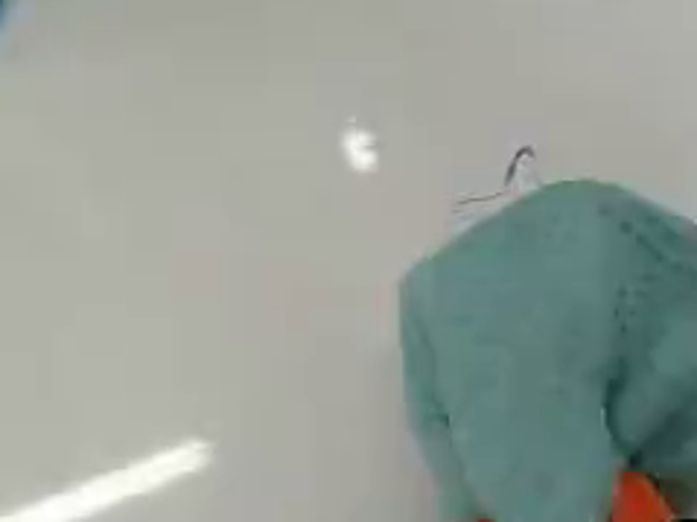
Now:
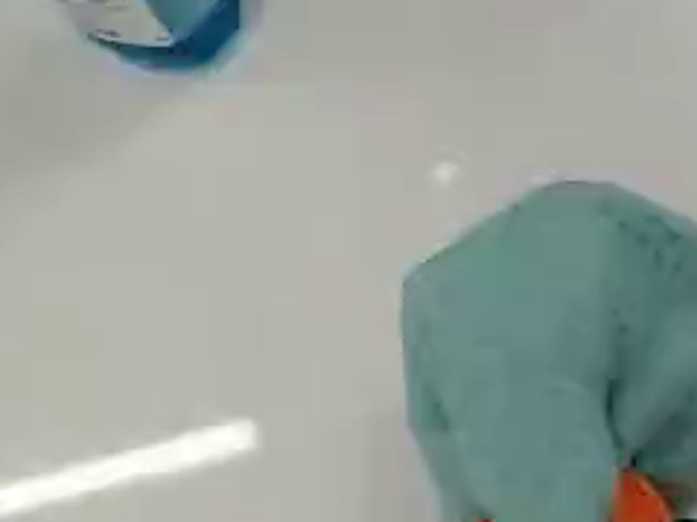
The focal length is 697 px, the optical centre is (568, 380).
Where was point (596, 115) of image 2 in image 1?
[372, 57]
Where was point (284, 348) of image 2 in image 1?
[58, 343]
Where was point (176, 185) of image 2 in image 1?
out of view
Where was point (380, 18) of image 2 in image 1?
out of view
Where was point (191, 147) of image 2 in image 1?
out of view
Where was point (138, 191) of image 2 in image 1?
out of view
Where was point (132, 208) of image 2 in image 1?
out of view
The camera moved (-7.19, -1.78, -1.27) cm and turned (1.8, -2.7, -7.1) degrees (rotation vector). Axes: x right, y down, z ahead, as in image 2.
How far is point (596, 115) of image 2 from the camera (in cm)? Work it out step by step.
Match in image 1: (372, 57)
Lens distortion: small
With the camera's turn undone = (372, 57) rotated by (-1.8, 2.7, 7.1) degrees = (448, 67)
Shift in x = 448 - 596 = -148 px
Pixels from centre = 448 - 568 = -120 px
Depth = (focal length × move right - pixels from centre × move ahead) / shift = (697 × (-7.19) - (-120) × (-1.27)) / (-148) = (-5011.43 - 152.4) / (-148) = -5163.83 / (-148) = 34.9 cm
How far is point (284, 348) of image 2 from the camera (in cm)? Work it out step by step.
Match in image 1: (58, 343)
Lens distortion: small
With the camera's turn undone = (58, 343) rotated by (-1.8, 2.7, 7.1) degrees = (115, 307)
Shift in x = 115 - 284 = -169 px
Pixels from centre = 115 - 568 = -453 px
Depth = (focal length × move right - pixels from centre × move ahead) / shift = (697 × (-7.19) - (-453) × (-1.27)) / (-169) = (-5011.43 - 575.31) / (-169) = -5586.74 / (-169) = 33.1 cm
